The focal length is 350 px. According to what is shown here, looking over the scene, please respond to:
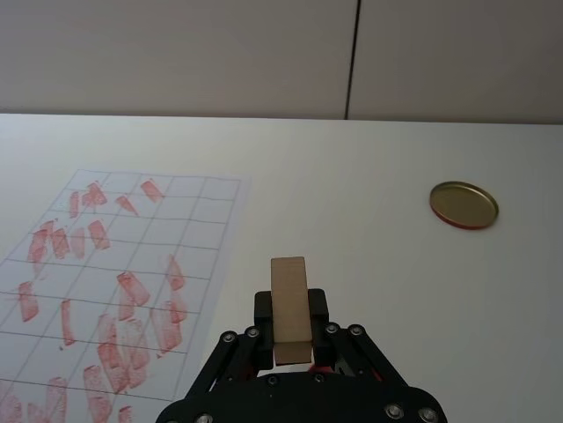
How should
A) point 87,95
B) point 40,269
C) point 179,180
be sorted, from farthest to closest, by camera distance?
1. point 87,95
2. point 179,180
3. point 40,269

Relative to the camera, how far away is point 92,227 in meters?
0.342

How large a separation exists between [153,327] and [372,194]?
243 mm

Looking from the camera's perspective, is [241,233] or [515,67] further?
[515,67]

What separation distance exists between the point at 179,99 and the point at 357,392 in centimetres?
44.2

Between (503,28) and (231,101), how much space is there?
32.3 cm

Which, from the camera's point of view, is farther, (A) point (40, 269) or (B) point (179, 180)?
(B) point (179, 180)

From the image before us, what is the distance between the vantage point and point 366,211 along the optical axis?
349 mm

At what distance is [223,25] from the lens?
0.392 meters

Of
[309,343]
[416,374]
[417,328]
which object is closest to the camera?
[309,343]

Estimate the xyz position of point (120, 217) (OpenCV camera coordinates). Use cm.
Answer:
(-16.2, 0.6, 35.1)

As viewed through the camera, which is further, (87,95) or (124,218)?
(87,95)

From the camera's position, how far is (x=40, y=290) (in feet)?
0.973

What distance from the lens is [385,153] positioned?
15.92 inches

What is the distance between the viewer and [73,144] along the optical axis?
0.432 meters

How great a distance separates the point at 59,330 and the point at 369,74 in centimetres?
41.2

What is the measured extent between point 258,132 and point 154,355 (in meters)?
0.284

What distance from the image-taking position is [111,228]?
13.43 inches

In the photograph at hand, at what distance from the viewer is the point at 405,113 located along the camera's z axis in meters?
0.453

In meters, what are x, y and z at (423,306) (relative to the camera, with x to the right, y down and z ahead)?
(0.116, 0.077, 0.280)

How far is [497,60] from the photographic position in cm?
39.5

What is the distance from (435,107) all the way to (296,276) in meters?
0.374

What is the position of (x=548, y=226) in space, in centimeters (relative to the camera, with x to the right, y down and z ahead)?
(25.9, 1.4, 33.1)
